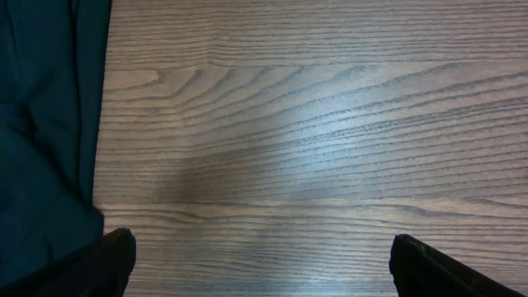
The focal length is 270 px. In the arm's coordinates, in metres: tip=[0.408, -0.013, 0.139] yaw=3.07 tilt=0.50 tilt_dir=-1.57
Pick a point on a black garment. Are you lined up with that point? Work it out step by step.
Black garment: at (52, 29)
Where the gripper would land: (269, 193)
Offset right in the image ≈ -0.194 m
Offset up in the image ≈ 0.145 m
Image right, in the arm's axes = (cos(yaw), sin(yaw)) = (cos(3.07), sin(3.07)) = (-0.997, 0.072)
Image up, in the arm's axes = (-sin(yaw), cos(yaw)) = (-0.072, -0.997)
Move = offset right × image right + offset up × image up = -0.194 × (-0.997, 0.072) + 0.145 × (-0.072, -0.997) = (0.183, -0.159) m
Goal = tip + move = (0.408, -0.013) + (0.183, -0.159) = (0.591, -0.172) m
Distance to move = √(0.183² + (-0.159)²) = 0.242 m
Lined up (within 0.02 m)? 0.242 ≥ 0.02, so no
